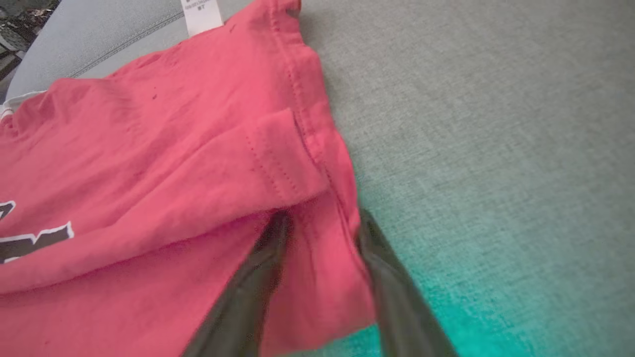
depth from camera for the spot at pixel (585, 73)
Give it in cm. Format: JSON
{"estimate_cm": 10.4}
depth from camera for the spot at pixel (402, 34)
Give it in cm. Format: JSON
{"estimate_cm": 13.9}
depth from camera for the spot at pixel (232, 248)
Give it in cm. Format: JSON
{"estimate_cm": 10.6}
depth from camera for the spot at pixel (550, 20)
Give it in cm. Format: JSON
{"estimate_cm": 12.2}
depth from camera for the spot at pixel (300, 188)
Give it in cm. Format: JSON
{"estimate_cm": 9.2}
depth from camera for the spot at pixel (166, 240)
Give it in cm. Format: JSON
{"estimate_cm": 9.9}
